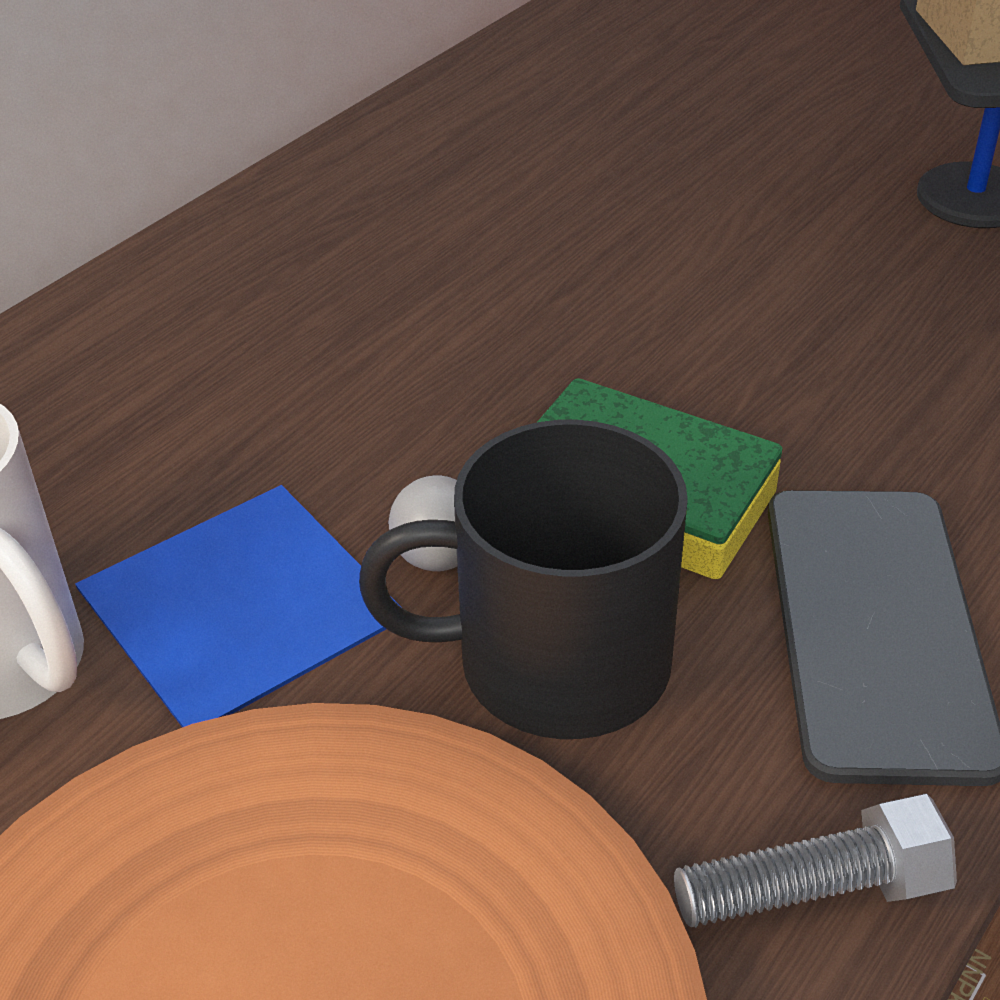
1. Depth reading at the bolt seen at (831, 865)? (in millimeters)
472 millimeters
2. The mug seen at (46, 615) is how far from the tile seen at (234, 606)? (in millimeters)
111 millimeters
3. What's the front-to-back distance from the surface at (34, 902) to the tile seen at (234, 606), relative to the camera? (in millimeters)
113 millimeters
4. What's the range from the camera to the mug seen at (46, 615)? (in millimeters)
491 millimeters
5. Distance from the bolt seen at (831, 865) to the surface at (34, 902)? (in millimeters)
263 millimeters
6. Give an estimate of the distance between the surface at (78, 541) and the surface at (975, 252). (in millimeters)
491 millimeters
